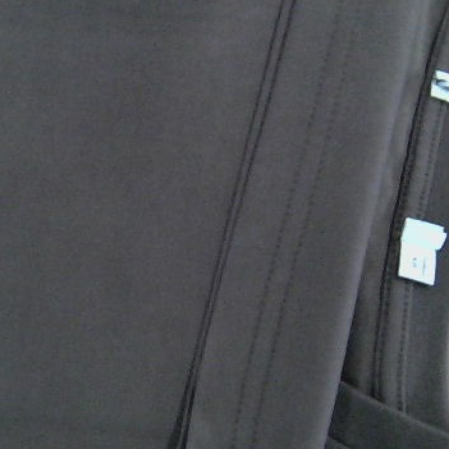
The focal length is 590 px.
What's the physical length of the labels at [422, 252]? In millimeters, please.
Approximately 19 mm.
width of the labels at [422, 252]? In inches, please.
Maybe 0.5 in.
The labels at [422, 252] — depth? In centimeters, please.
Its depth is about 18.3 cm.
